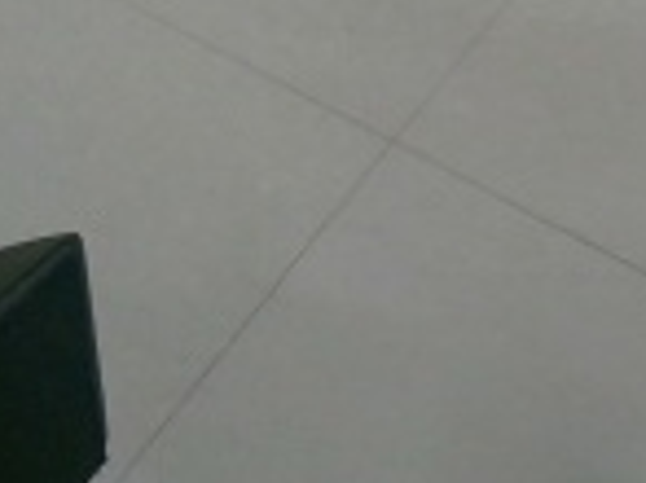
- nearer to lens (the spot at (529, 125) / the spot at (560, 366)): the spot at (560, 366)
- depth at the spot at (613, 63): 185 mm
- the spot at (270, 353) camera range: 170 mm
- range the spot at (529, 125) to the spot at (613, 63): 23 mm
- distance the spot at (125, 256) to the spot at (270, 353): 35 mm
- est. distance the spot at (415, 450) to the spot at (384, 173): 54 mm
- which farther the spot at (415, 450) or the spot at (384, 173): the spot at (384, 173)
